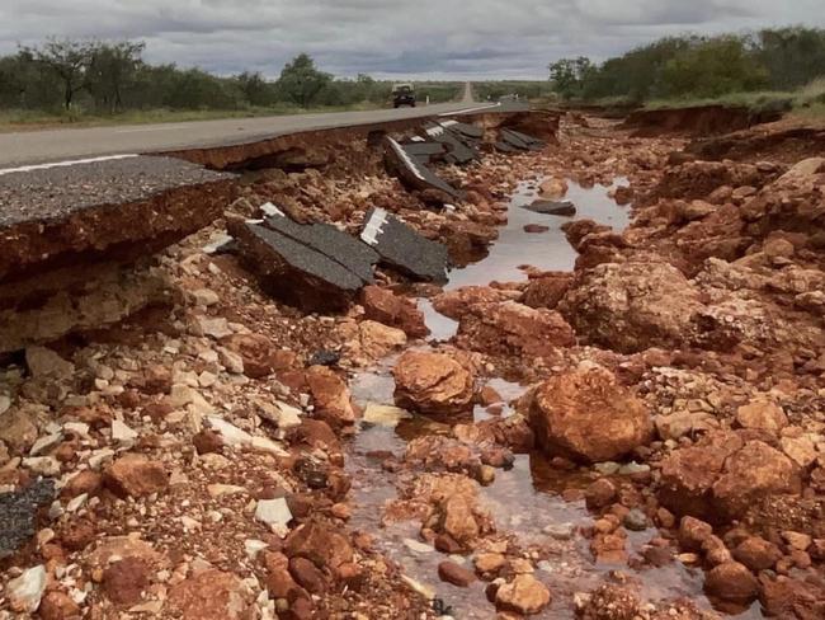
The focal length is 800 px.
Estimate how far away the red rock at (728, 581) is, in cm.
349.0
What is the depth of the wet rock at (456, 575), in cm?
353.3
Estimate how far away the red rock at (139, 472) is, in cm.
357.8
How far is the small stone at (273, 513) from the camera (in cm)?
371.3
